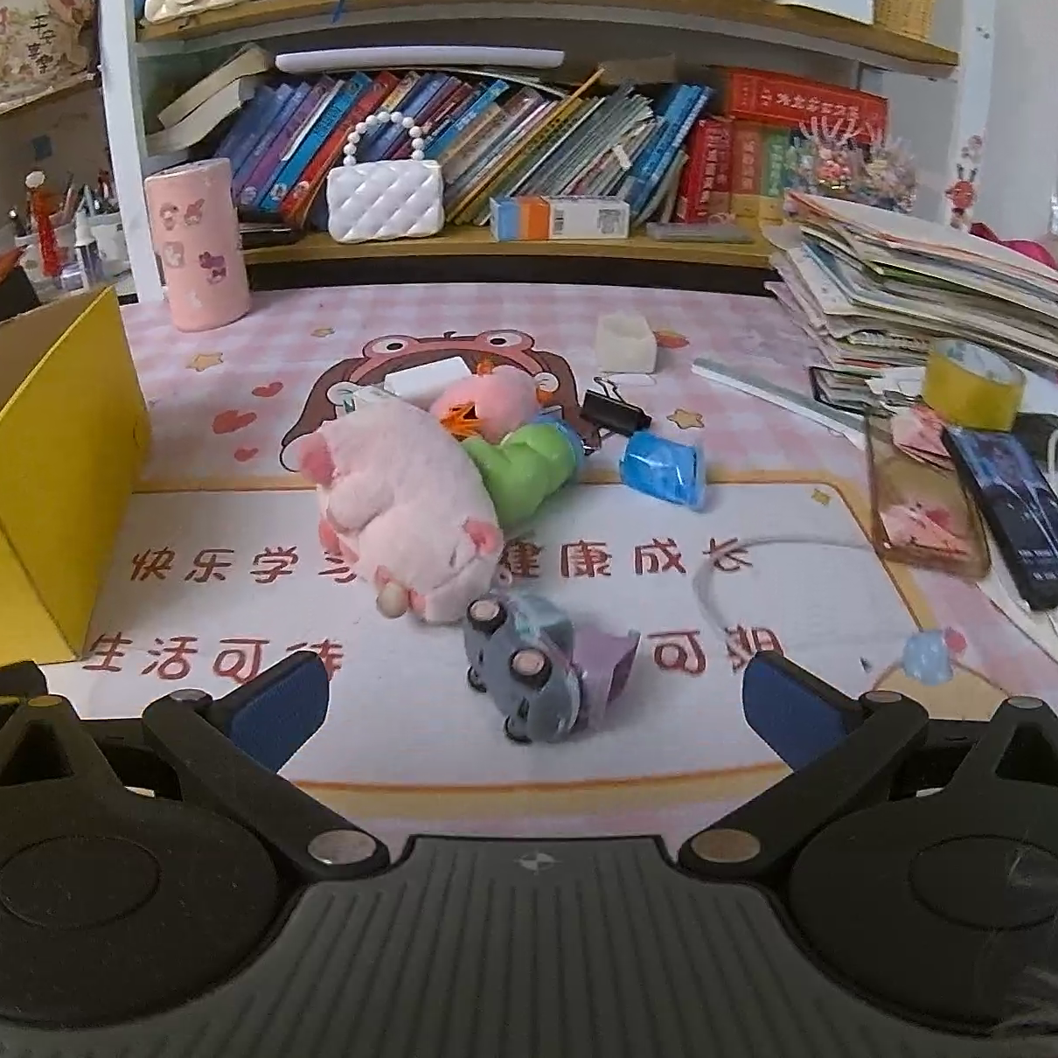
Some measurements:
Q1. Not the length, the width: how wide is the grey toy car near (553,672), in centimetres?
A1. 6.3 centimetres

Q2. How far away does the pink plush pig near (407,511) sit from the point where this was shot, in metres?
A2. 0.280 metres

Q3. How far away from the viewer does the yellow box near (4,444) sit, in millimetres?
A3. 219 millimetres

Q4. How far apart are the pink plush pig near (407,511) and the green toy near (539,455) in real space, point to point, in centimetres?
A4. 9.3 centimetres

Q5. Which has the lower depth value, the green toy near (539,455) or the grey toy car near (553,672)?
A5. the grey toy car

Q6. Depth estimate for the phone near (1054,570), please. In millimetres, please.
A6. 302 millimetres

